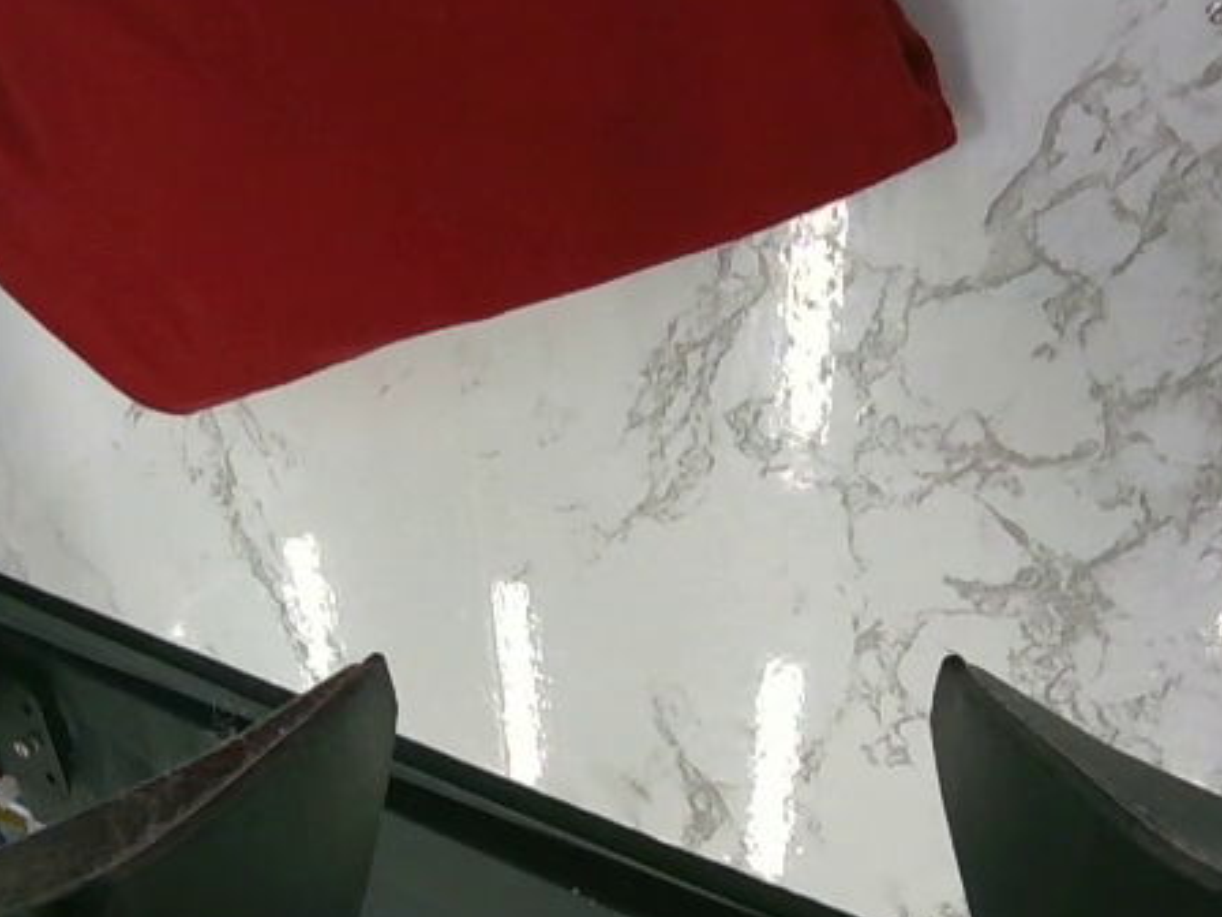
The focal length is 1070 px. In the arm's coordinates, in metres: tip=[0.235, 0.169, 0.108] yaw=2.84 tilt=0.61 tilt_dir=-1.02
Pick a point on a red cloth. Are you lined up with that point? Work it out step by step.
Red cloth: pixel (257, 129)
Going straight down, the gripper lands at: (880, 449)
Error right in the picture ≈ -0.142 m
Error up in the picture ≈ 0.059 m
Picture right, in the arm's axes = (cos(yaw), sin(yaw)) = (cos(2.84), sin(2.84)) = (-0.955, 0.297)
Picture up, in the arm's axes = (-sin(yaw), cos(yaw)) = (-0.297, -0.955)
Move = error right × picture right + error up × picture up = -0.142 × (-0.955, 0.297) + 0.059 × (-0.297, -0.955) = (0.118, -0.099) m
New position = tip + move = (0.235, 0.169) + (0.118, -0.099) = (0.353, 0.070) m
Distance to move = √(0.118² + (-0.099)²) = 0.154 m
Lined up (within 0.02 m)? 0.154 ≥ 0.02, so no
